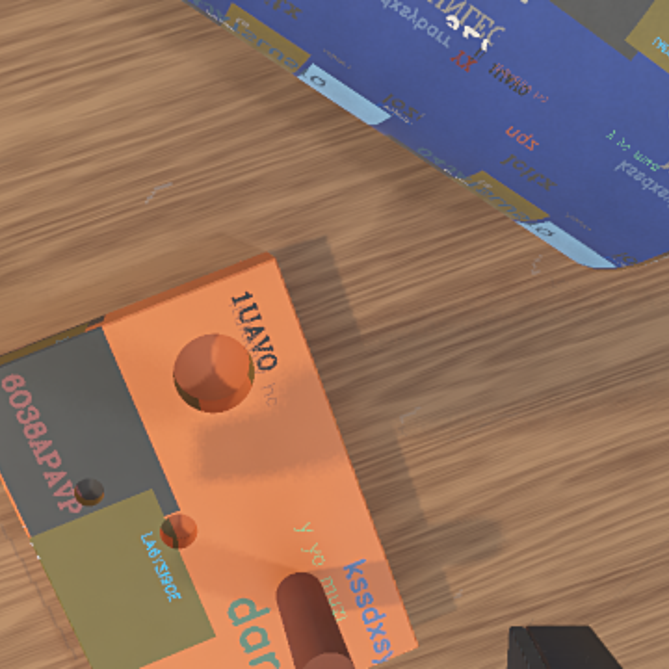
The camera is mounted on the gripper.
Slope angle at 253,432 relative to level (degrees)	0°
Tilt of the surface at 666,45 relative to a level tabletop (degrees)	14°
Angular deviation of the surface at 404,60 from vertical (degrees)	37°
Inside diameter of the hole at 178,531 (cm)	1 centimetre
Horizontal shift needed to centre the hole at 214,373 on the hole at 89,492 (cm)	4 centimetres
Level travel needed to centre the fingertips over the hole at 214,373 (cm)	3 centimetres
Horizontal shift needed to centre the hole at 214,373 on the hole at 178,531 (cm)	4 centimetres
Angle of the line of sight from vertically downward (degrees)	17°
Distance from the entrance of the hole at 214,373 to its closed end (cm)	1 centimetre
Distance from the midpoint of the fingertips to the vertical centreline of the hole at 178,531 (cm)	1 centimetre
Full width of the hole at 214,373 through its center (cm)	2 centimetres
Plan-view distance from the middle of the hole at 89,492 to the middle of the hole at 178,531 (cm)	2 centimetres
